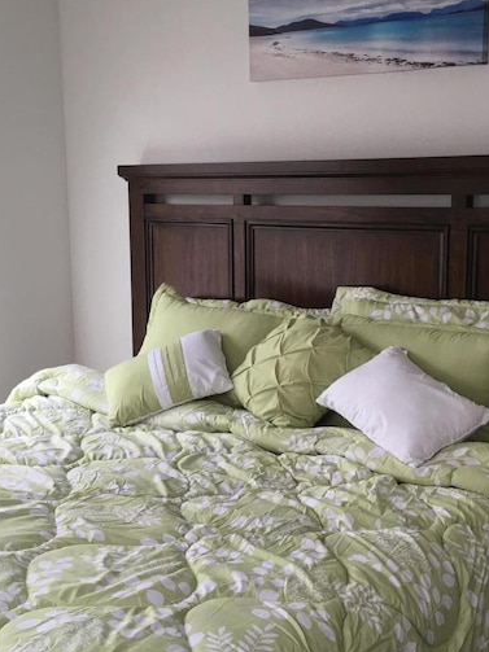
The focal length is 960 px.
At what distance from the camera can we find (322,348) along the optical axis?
2.86 meters

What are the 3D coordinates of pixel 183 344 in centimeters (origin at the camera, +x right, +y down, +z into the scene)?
(-20, 6, 312)

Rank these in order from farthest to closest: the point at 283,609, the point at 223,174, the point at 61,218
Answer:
the point at 61,218 → the point at 223,174 → the point at 283,609

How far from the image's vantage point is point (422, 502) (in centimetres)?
229

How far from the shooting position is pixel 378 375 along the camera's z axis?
2654 mm

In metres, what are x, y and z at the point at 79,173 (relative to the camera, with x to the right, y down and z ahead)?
(-0.73, -0.68, 4.25)

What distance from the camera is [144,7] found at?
3.87 meters

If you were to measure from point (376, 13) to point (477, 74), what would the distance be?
404 mm

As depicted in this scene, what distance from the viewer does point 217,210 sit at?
142 inches

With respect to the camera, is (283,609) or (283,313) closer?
(283,609)

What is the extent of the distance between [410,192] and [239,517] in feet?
4.37

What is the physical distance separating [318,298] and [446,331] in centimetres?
67

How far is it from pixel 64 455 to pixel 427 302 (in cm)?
119

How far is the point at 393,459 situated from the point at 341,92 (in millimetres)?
1413

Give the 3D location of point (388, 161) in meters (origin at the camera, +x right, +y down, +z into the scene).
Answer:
(0.46, -0.53, 3.09)

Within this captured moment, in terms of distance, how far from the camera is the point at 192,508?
7.51 feet

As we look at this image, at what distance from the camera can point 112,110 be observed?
160 inches

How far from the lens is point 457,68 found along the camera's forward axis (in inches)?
118

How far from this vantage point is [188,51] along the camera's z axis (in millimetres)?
3740

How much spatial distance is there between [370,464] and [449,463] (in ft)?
0.68

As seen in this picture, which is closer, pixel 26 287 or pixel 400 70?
pixel 400 70

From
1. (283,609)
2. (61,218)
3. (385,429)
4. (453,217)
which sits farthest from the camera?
(61,218)

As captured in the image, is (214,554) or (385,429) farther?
(385,429)
